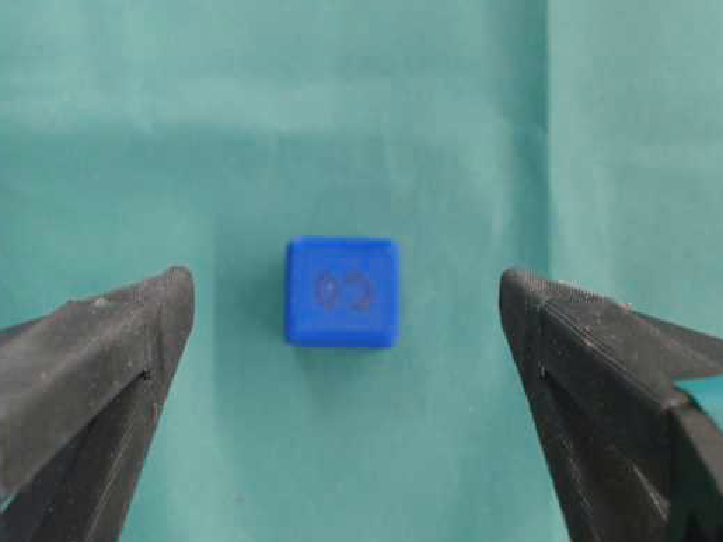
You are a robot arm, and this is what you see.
distance from camera to pixel (x=699, y=4)? Answer in millimeters. Estimated at 364mm.
Need depth of pixel (x=627, y=140) from the camera. Answer in millimeters. 358mm, roughly.
Tell me how far into the scene pixel (x=53, y=93) sits, measured from the camera. Answer in millimeters. It's roughly 349mm from the lens.
Under 700mm from the camera, pixel (x=187, y=258)? Yes
How much distance separates the camera from pixel (x=625, y=31)? Answer in millimeters. Its depth is about 362mm.
Find the distance between pixel (x=653, y=237) and the camera. Answer in millimeters. That's 355mm.
